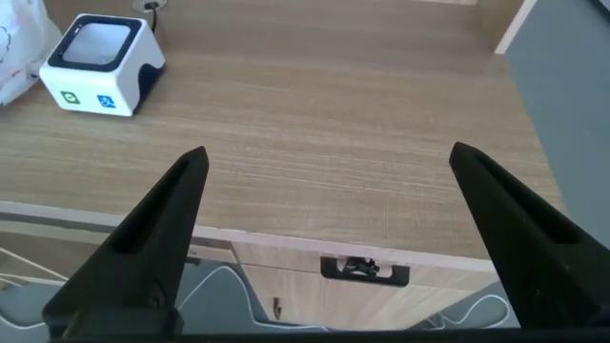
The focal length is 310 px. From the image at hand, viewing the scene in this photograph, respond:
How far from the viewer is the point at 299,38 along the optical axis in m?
0.50

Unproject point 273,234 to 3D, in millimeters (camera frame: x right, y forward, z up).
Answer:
(-30, 309, -62)

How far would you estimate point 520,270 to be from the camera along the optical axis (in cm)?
8.2

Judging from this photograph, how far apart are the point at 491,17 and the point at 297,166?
1.427ft

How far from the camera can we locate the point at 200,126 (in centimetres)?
38.4

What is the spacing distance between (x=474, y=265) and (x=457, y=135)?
0.16 metres

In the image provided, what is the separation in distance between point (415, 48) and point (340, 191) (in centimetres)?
30.5

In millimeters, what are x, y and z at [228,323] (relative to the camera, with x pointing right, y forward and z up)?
(-213, 885, -432)

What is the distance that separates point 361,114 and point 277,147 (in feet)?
0.40

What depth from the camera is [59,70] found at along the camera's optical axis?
352 millimetres

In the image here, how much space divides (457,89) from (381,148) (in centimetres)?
17.0

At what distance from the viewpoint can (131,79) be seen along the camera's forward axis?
0.38 meters

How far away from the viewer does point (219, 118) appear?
392 mm

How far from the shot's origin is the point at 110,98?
36.6 cm

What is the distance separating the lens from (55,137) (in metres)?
0.36

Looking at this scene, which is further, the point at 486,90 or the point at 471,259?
the point at 486,90

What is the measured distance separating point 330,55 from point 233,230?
0.31m

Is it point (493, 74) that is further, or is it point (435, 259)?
point (493, 74)

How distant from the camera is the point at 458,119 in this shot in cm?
40.6

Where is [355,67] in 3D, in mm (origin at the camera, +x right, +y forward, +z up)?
(77, 463, 155)
